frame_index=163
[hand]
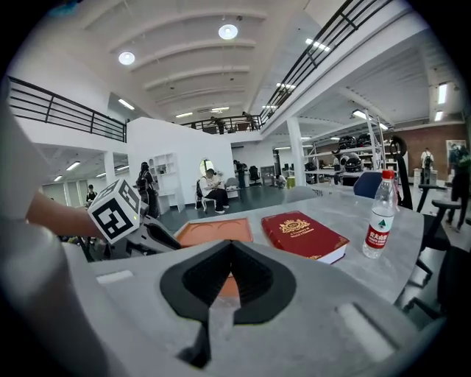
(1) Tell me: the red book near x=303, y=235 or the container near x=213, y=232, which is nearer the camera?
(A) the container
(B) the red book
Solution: (B) the red book
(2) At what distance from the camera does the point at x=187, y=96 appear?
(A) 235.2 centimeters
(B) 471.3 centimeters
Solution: (B) 471.3 centimeters
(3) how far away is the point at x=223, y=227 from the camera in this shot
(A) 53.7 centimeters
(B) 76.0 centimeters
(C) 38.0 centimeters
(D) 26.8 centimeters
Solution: (C) 38.0 centimeters
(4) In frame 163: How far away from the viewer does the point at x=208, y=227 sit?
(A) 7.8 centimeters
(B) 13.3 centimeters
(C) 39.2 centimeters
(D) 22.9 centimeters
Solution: (C) 39.2 centimeters
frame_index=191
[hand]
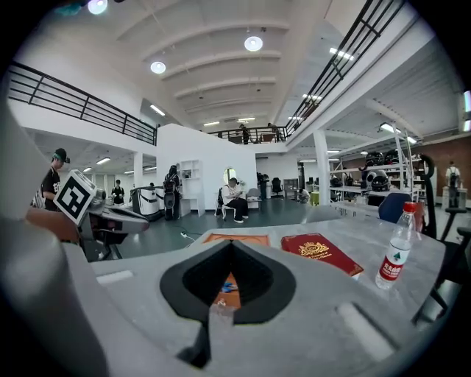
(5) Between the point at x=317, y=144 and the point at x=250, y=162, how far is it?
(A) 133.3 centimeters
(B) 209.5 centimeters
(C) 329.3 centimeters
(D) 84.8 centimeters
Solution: (B) 209.5 centimeters
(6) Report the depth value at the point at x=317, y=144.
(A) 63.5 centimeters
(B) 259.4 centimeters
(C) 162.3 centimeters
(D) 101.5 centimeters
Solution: (B) 259.4 centimeters
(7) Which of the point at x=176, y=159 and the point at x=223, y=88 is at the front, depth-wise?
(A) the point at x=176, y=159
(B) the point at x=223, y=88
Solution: (A) the point at x=176, y=159
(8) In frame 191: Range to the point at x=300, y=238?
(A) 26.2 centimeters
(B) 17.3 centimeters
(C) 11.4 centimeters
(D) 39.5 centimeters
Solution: (D) 39.5 centimeters
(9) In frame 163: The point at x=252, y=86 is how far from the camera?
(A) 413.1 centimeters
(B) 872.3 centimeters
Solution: (A) 413.1 centimeters
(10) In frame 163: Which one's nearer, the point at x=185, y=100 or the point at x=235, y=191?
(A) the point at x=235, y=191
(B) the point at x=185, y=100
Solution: (A) the point at x=235, y=191
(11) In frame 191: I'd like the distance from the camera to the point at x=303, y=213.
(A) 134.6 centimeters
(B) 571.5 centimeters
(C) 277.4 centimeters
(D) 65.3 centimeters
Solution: (C) 277.4 centimeters
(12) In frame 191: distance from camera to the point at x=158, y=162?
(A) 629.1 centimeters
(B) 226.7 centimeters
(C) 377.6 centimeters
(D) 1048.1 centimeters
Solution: (C) 377.6 centimeters
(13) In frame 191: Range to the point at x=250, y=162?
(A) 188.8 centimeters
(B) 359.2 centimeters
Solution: (B) 359.2 centimeters
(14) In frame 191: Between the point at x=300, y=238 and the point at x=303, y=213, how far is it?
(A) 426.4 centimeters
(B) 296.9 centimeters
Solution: (B) 296.9 centimeters
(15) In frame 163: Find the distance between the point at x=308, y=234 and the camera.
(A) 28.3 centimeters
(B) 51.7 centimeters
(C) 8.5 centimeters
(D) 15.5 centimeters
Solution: (A) 28.3 centimeters
